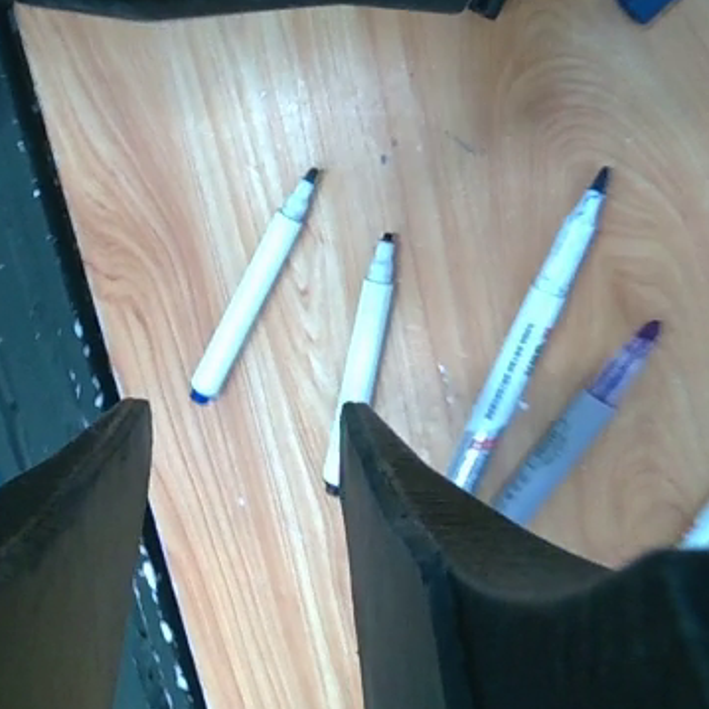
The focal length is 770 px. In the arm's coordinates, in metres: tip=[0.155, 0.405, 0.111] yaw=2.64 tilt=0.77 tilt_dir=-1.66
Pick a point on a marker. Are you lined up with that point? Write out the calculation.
Marker: pixel (285, 228)
Going straight down, the gripper lands at: (366, 335)
Gap right in the image ≈ -0.028 m
Gap up in the image ≈ 0.031 m
Image right, in the arm's axes = (cos(yaw), sin(yaw)) = (cos(2.64), sin(2.64)) = (-0.877, 0.481)
Image up, in the arm's axes = (-sin(yaw), cos(yaw)) = (-0.481, -0.877)
Move = gap right × image right + gap up × image up = -0.028 × (-0.877, 0.481) + 0.031 × (-0.481, -0.877) = (0.010, -0.041) m
Target = tip + move = (0.155, 0.405) + (0.010, -0.041) = (0.165, 0.364) m
Distance to move = √(0.010² + (-0.041)²) = 0.042 m
Lined up (within 0.02 m)? 0.042 ≥ 0.02, so no
